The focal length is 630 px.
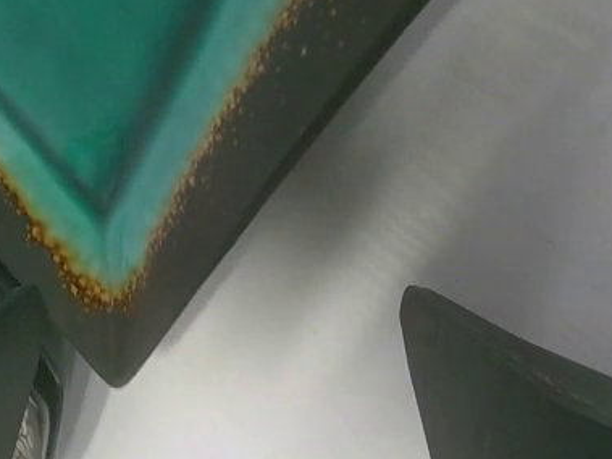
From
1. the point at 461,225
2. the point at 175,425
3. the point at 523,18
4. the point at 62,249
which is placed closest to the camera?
the point at 523,18

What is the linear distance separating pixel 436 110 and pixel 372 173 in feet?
0.07

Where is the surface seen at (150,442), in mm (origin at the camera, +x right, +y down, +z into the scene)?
(-69, 95, 276)

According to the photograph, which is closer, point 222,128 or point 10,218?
point 222,128

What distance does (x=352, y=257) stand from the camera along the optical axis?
16.4 centimetres

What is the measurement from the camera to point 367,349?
6.93 inches

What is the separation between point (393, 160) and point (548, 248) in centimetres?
3.7

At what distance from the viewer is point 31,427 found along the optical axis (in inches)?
10.25

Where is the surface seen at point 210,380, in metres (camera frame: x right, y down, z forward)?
(-0.035, 0.055, 0.227)

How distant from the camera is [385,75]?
0.14 m

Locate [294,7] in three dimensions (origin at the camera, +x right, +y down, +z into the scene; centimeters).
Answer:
(-0.2, -4.4, 12.5)

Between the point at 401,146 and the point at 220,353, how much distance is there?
0.11 metres

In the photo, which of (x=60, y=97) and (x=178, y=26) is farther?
(x=60, y=97)

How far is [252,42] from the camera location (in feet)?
0.45

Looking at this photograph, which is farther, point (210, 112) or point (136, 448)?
point (136, 448)

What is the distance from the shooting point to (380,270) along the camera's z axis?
16.1 centimetres

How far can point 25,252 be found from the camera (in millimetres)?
222

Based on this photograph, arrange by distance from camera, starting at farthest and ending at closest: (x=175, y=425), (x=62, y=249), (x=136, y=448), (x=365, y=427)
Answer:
(x=136, y=448) → (x=175, y=425) → (x=62, y=249) → (x=365, y=427)

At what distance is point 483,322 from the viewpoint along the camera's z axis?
0.392ft

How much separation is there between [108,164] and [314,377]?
0.299 ft

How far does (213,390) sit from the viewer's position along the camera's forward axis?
0.23 m

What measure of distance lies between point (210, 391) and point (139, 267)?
2.49 inches
